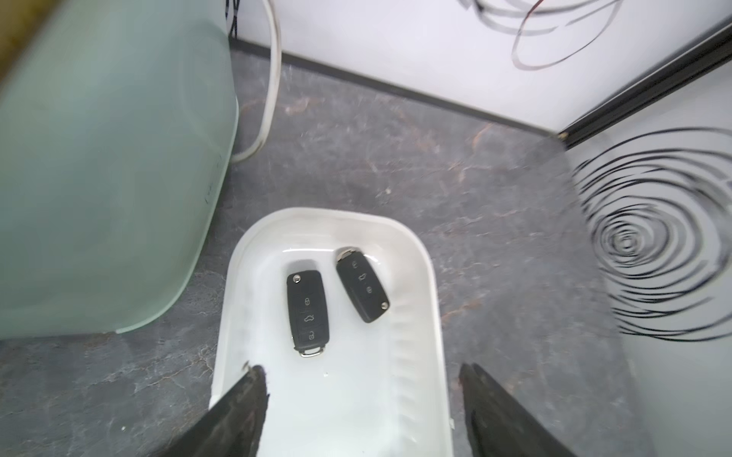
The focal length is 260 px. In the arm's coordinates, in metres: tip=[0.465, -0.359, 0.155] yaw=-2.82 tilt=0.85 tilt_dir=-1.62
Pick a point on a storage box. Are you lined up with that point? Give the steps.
Storage box: pixel (415, 300)
Where the gripper would land if lowered vertically: (300, 342)
Gap right in the image ≈ 0.101 m
Gap up in the image ≈ 0.033 m
Image right, in the arm's axes = (cos(yaw), sin(yaw)) = (cos(-2.82), sin(-2.82)) = (-0.949, -0.316)
Image up, in the arm's axes = (-sin(yaw), cos(yaw)) = (0.316, -0.949)
Move = gap right × image right + gap up × image up = 0.101 × (-0.949, -0.316) + 0.033 × (0.316, -0.949) = (-0.085, -0.063) m
Target = tip + move = (0.465, -0.359) + (-0.085, -0.063) = (0.380, -0.422) m
Length of the move = √((-0.085)² + (-0.063)²) = 0.106 m
Lined up (within 0.02 m)? 0.106 ≥ 0.02, so no
